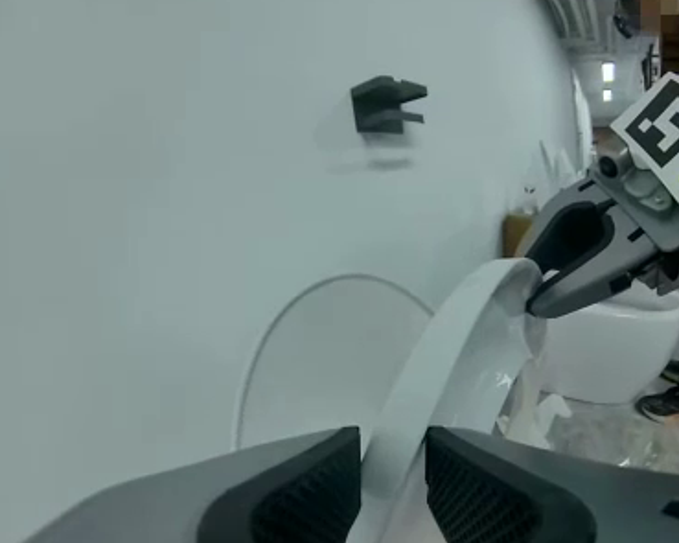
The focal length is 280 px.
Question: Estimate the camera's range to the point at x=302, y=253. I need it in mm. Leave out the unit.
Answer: 552

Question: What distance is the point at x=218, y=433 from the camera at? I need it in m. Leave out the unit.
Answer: 0.462

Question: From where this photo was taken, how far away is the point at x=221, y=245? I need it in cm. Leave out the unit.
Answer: 45.5

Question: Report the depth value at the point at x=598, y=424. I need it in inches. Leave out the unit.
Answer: 25.5

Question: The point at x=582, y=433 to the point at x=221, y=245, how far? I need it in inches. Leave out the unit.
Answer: 47.6

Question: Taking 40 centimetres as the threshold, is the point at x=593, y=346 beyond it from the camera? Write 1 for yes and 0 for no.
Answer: 1

